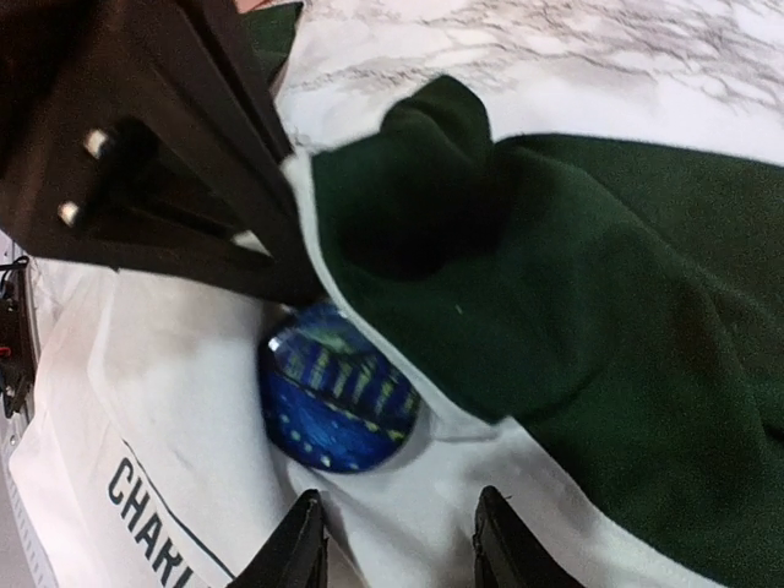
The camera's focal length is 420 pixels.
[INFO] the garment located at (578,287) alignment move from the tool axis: 0.05 meters to the right; 0.04 meters up
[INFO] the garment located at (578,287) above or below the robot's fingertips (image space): above
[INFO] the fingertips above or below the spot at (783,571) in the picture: above
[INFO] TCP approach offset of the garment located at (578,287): 0.03 meters
